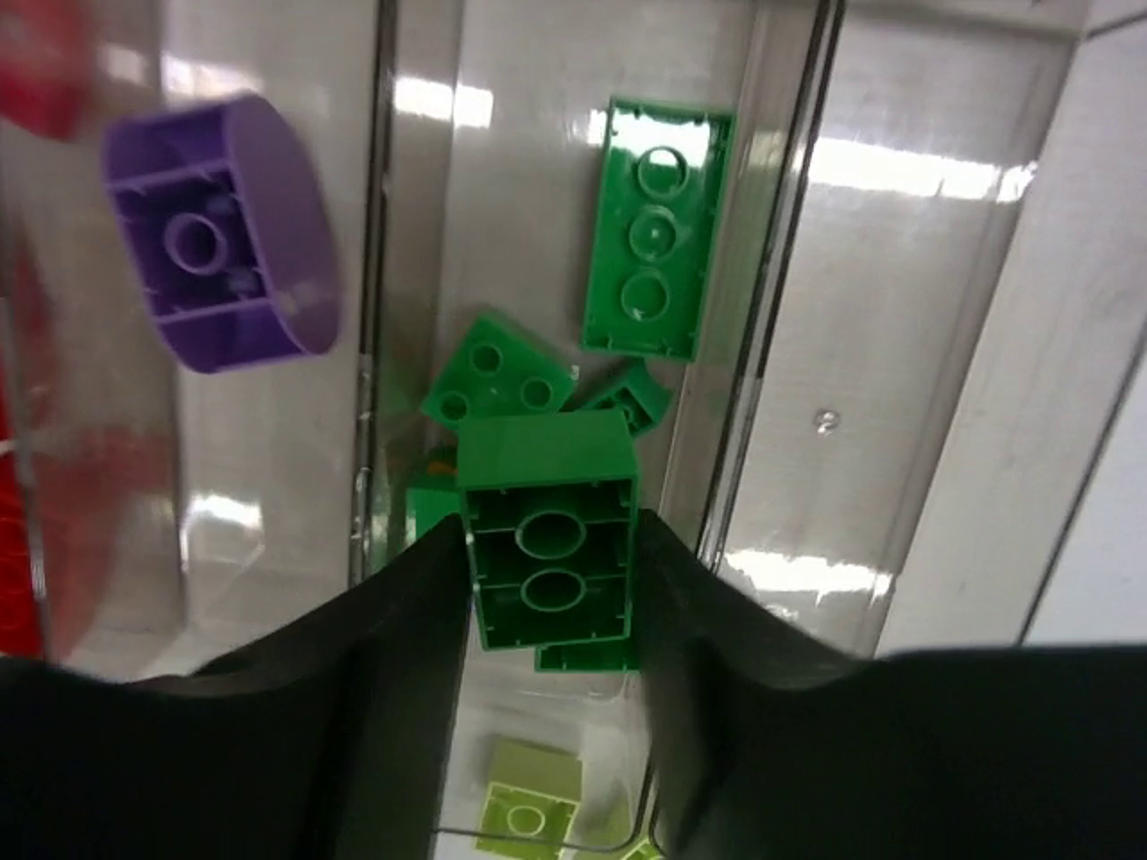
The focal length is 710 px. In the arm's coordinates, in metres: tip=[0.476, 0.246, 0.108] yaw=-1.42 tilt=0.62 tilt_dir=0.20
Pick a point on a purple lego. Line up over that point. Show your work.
Purple lego: at (212, 189)
Spot straight below the gripper: (552, 526)
Offset right in the picture ≈ -0.077 m
Offset up in the picture ≈ 0.071 m
Picture right, in the arm's axes = (cos(yaw), sin(yaw)) = (cos(-1.42), sin(-1.42)) = (0.150, -0.989)
Picture up, in the arm's axes = (-sin(yaw), cos(yaw)) = (0.989, 0.150)
Move = offset right · picture right + offset up · picture up = -0.077 · (0.150, -0.989) + 0.071 · (0.989, 0.150) = (0.059, 0.087) m
Goal = tip + move = (0.476, 0.246) + (0.059, 0.087) = (0.535, 0.333) m
Length of the move = √(0.059² + 0.087²) = 0.105 m
Lined up to begin with (within 0.02 m)? 0.105 ≥ 0.02, so no
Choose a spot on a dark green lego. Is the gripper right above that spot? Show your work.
Dark green lego: at (667, 151)
Spot straight below the gripper: (552, 526)
Offset right in the picture ≈ 0.026 m
Offset up in the picture ≈ 0.081 m
Picture right, in the arm's axes = (cos(yaw), sin(yaw)) = (cos(-1.42), sin(-1.42)) = (0.150, -0.989)
Picture up, in the arm's axes = (-sin(yaw), cos(yaw)) = (0.989, 0.150)
Move = offset right · picture right + offset up · picture up = 0.026 · (0.150, -0.989) + 0.081 · (0.989, 0.150) = (0.084, -0.014) m
Goal = tip + move = (0.476, 0.246) + (0.084, -0.014) = (0.560, 0.232) m
Length of the move = √(0.084² + (-0.014)²) = 0.085 m
Lined up (within 0.02 m)? 0.085 ≥ 0.02, so no
